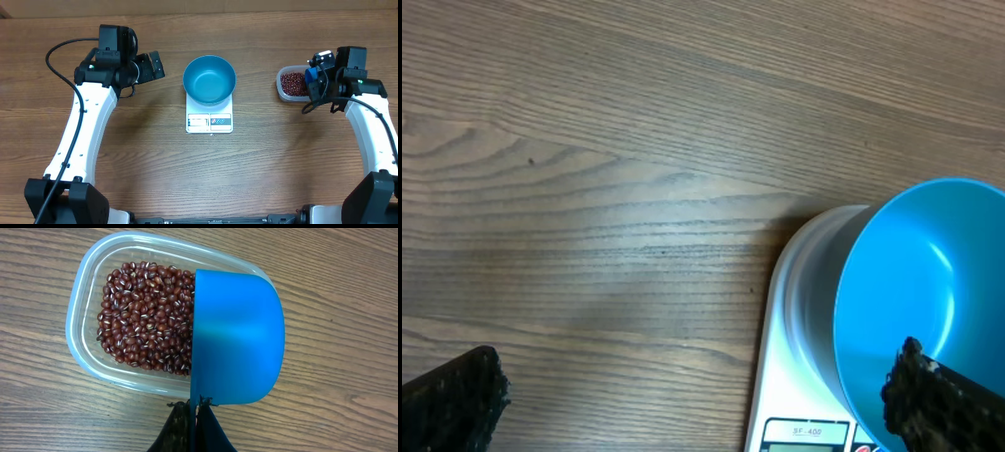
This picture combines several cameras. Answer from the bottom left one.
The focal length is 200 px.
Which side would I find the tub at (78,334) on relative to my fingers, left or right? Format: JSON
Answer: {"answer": "left"}
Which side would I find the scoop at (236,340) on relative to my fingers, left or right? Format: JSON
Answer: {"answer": "right"}
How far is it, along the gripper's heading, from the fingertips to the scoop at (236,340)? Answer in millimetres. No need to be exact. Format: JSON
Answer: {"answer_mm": 35}
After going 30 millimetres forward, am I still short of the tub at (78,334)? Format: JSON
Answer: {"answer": true}
